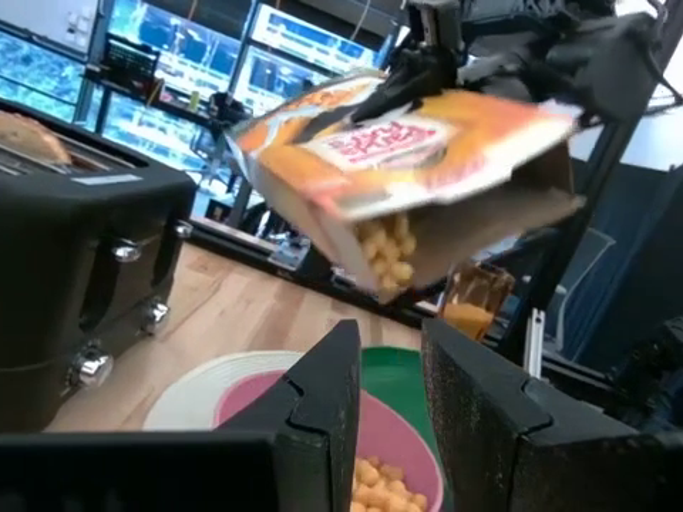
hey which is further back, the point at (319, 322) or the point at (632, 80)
point at (319, 322)

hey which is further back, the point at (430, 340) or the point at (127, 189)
point at (127, 189)

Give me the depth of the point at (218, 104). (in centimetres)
396.3

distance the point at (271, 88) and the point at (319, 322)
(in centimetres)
378.8

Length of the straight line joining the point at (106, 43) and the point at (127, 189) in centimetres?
422.2

